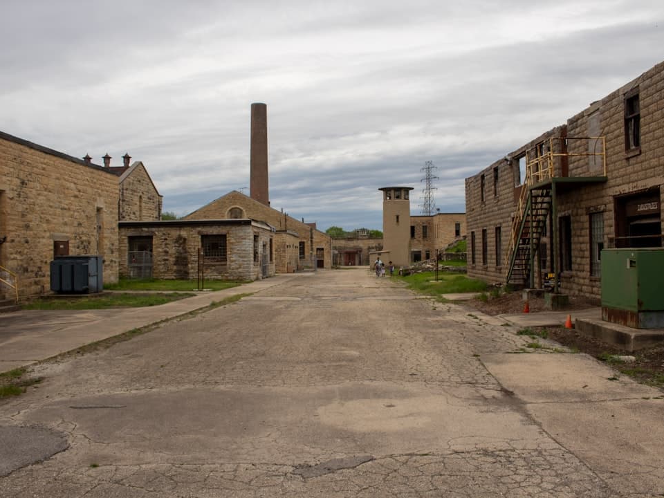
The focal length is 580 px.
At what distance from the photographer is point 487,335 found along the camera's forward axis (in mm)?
12262

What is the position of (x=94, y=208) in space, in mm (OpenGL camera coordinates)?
(-10924, 1861, -26741)

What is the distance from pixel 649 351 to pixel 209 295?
61.0 ft

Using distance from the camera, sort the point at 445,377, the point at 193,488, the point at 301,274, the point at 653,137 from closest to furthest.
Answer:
the point at 193,488, the point at 445,377, the point at 653,137, the point at 301,274

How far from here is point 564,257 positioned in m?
19.2

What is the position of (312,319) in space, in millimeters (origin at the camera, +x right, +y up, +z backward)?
(-509, -1886, -15539)

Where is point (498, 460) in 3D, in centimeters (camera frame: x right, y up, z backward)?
(137, -174, -475)

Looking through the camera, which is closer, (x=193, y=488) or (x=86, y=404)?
(x=193, y=488)

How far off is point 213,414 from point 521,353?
574 cm

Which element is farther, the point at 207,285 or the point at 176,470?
the point at 207,285

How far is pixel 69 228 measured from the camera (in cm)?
2452

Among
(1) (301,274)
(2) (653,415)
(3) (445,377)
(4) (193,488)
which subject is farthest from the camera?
(1) (301,274)

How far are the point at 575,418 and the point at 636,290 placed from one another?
476 cm

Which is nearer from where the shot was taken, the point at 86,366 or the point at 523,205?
the point at 86,366

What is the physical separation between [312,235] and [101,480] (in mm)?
63289

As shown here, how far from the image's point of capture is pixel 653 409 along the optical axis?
20.3ft

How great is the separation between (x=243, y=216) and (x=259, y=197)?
6877 millimetres

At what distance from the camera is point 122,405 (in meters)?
6.77

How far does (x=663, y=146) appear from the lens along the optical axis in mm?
13306

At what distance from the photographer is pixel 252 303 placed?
21134 millimetres

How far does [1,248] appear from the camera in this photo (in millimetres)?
19996

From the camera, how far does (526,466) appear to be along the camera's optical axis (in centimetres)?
460

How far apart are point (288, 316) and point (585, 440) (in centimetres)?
1169
